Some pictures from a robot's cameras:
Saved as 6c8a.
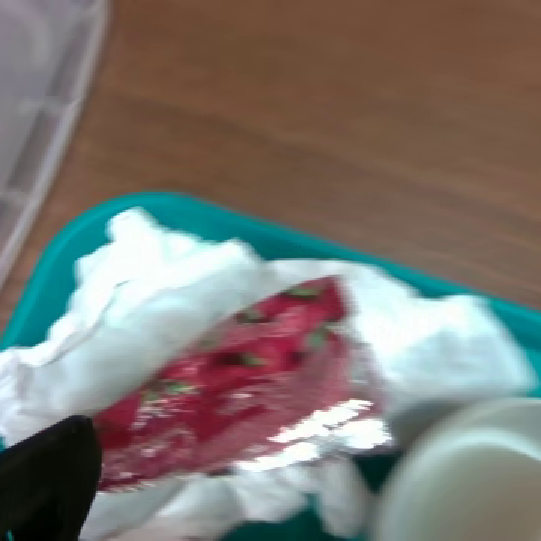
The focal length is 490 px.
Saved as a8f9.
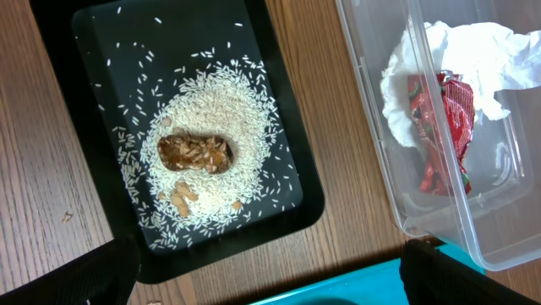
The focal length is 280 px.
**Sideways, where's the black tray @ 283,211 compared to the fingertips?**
1.4 centimeters right

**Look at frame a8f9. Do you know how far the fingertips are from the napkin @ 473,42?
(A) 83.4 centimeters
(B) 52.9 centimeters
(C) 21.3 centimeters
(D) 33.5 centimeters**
(D) 33.5 centimeters

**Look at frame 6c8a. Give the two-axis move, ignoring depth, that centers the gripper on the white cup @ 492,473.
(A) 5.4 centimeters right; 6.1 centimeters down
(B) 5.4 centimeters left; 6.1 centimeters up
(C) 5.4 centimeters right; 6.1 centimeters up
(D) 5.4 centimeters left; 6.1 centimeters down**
(A) 5.4 centimeters right; 6.1 centimeters down

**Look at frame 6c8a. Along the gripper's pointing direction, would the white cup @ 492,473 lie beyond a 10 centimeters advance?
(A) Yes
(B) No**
(B) No

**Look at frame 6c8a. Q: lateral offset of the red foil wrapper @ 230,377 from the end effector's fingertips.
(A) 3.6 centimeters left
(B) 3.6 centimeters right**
(A) 3.6 centimeters left

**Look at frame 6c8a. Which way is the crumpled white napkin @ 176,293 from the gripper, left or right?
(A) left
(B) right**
(A) left

